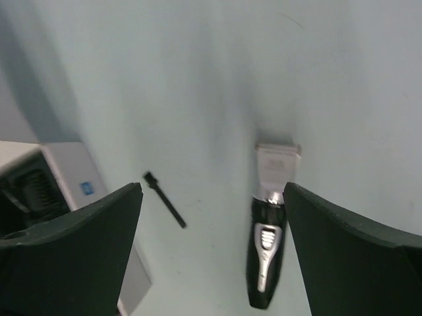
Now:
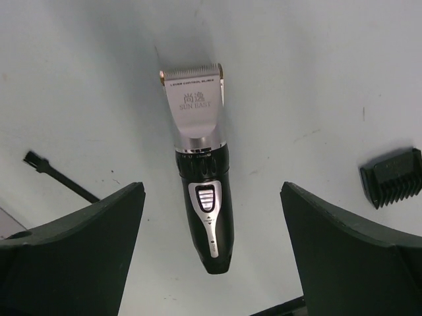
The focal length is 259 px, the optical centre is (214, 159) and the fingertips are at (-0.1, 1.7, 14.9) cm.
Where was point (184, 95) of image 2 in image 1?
[270, 160]
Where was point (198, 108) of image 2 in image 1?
[277, 171]
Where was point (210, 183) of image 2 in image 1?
[273, 227]
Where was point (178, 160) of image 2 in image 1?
[252, 204]
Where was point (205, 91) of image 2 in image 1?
[285, 161]
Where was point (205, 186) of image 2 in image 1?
[268, 229]
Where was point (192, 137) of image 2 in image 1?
[268, 190]
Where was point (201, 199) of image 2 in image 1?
[263, 237]
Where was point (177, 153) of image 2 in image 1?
[253, 199]
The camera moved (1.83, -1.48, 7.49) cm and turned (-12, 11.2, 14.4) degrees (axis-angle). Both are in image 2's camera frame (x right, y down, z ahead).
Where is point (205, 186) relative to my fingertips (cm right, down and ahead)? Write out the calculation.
In image 1: (268, 229)
Lens distortion: small
With the camera's turn undone = (268, 229) rotated by (12, -11.2, -14.4) degrees = (224, 164)
Disparity in y = 164 - 186 = -22 px
Pixels from centre = 164 - 159 = 5 px
Depth = (focal length · move down - pixels from centre · move ahead) / disparity = (259 · (-1.48) - 5 · 7.49) / (-22) = (-383.32 - 37.45) / (-22) = -420.77 / (-22) = 19.1 cm
Right of the camera = (x - centre x) · depth / focal length = (205 - 214) · 19.1 / 259 = -0.7 cm
Down from the camera = (y - centre y) · depth / focal length = (186 - 159) · 19.1 / 259 = 2.0 cm
From the fingertips = (right, down, depth) - fingertips = (-0.7, 2.0, 19.1) - (-0.1, 1.7, 14.9) = (-0.6, 0.3, 4.2) cm
Would closing now pinch that exact spot? no
